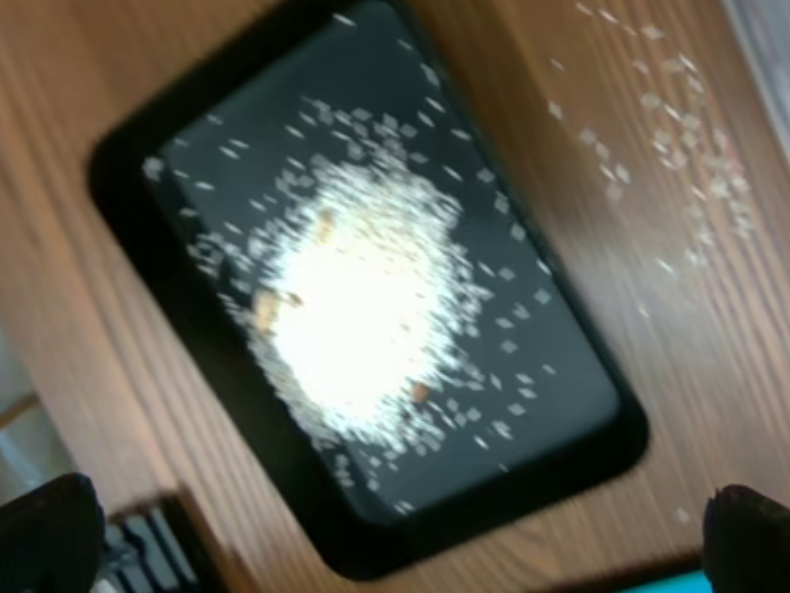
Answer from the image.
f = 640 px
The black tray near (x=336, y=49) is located 273 mm from the end effector's fingertips.
